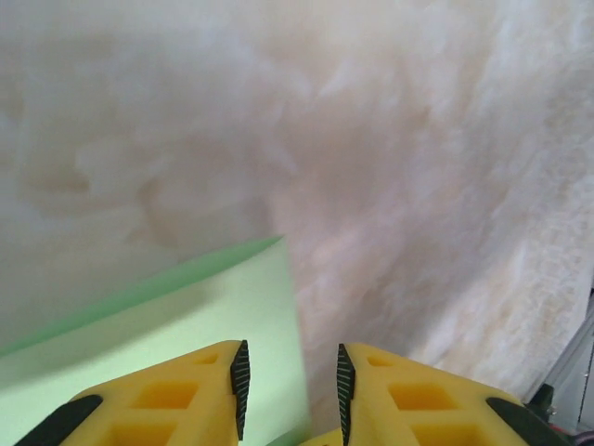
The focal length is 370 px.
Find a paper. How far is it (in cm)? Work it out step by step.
Position in the image: (232, 293)
Edges: (20, 342), (299, 342)
Size in pixels = 299 - 20 = 279 px
Actual size: about 9.8 cm
Depth = focal length * actual size / size in pixels = 370 * 9.8 / 279 = 13.0 cm
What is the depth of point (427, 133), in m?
0.181
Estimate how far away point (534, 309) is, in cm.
35.4
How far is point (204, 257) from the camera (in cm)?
12.0
